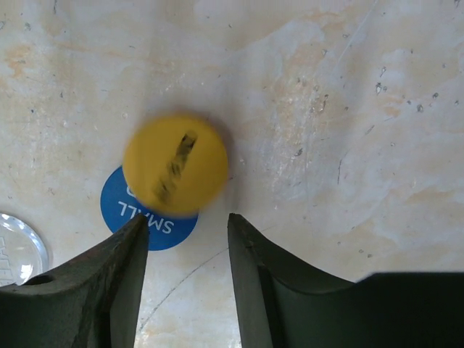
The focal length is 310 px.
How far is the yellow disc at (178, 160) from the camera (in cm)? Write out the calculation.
True size ≈ 4.7 cm
Edges: (139, 201), (212, 127)
Apparent size = sqrt((212 - 139)^2 + (201 - 127)^2) = 104 px
Distance from the camera = focal length * true size / apparent size = 310 * 4.7 / 104 = 14.0 cm
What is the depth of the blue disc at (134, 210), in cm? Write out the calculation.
True size ≈ 4.7 cm
Edges: (102, 190), (182, 241)
Apparent size = sqrt((182 - 102)^2 + (241 - 190)^2) = 95 px
Distance from the camera = focal length * true size / apparent size = 310 * 4.7 / 95 = 15.3 cm
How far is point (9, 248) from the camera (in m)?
0.167
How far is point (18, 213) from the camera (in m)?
0.163
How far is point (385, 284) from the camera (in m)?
0.034
